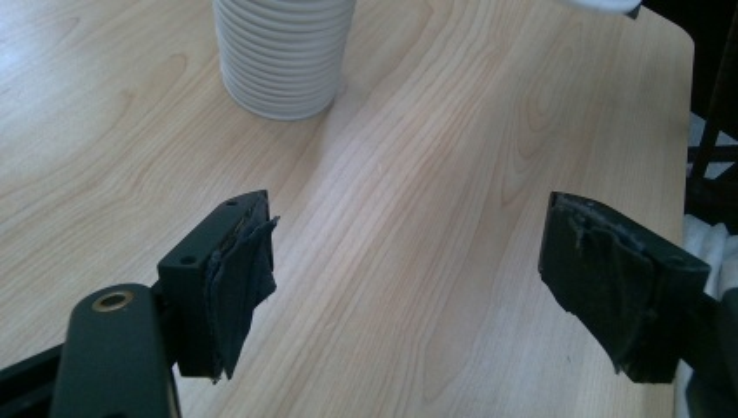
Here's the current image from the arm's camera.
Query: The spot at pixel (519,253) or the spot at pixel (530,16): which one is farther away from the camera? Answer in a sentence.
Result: The spot at pixel (530,16) is the more distant one.
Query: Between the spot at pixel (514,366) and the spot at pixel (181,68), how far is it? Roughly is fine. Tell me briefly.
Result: approx 256 millimetres
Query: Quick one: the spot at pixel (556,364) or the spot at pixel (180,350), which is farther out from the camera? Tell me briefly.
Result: The spot at pixel (556,364), I'd say.
